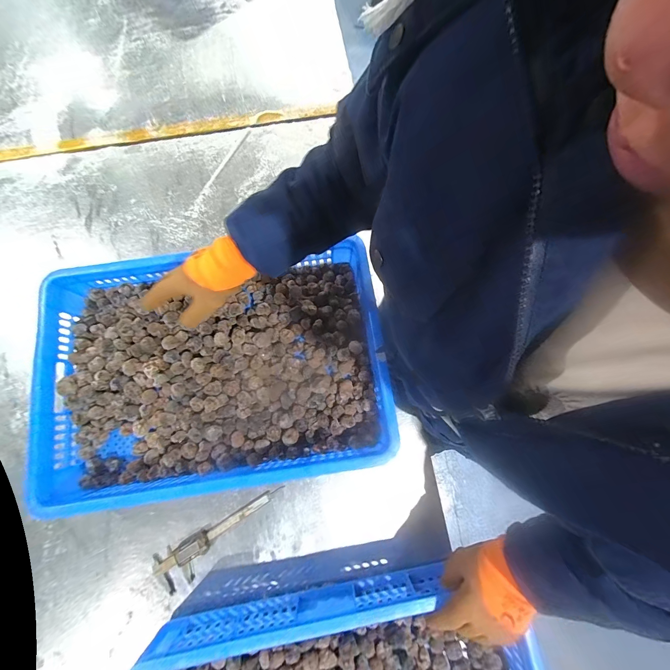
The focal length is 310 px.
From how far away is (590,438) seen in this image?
5.58 inches

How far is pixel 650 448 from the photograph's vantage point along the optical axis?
124 millimetres

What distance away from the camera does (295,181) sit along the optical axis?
0.392m

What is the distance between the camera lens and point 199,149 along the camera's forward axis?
0.726 meters

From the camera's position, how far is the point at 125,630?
525 mm

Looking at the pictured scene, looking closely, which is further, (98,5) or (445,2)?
(98,5)

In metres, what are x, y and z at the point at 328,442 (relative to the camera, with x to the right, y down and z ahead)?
(-0.012, 0.194, 0.552)

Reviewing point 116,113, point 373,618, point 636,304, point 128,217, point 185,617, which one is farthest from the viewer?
point 116,113

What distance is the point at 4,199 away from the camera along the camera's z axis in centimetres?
69.2

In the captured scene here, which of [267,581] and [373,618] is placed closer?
[373,618]

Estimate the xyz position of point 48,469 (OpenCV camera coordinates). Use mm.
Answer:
(-469, 221, 502)

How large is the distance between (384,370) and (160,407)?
1.376 ft

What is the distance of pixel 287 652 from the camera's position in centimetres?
46.9

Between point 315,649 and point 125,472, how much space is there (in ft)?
1.398

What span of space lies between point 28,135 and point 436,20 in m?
1.015

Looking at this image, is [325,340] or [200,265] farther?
[325,340]

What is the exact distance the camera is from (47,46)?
0.799m

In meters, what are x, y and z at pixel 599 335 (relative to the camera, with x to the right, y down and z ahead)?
(0.137, 0.000, 0.158)

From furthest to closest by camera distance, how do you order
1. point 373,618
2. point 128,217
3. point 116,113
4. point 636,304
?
point 116,113 → point 128,217 → point 373,618 → point 636,304

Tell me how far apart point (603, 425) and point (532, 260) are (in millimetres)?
83

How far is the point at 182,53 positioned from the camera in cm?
78.5

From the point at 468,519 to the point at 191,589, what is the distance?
1.078 m

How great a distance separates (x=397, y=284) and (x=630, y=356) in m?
0.133
